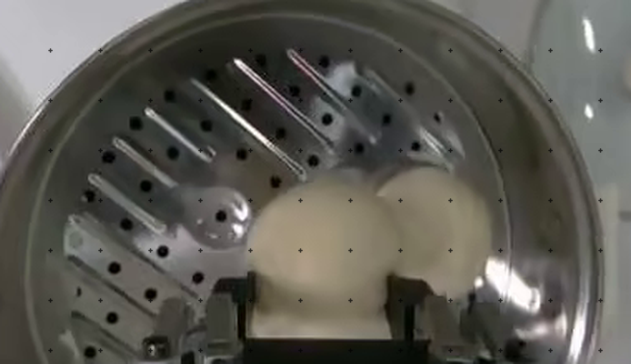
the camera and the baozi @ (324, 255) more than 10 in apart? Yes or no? no
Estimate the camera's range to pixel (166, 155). approx. 11.4 in
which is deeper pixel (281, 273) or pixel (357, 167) pixel (357, 167)
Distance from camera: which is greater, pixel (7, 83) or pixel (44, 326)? pixel (7, 83)
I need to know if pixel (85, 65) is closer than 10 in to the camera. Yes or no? yes
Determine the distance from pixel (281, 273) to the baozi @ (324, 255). approx. 0.7 in
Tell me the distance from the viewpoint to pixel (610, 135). approx. 20.4 in
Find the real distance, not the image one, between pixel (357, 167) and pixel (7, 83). approx. 10.9 in
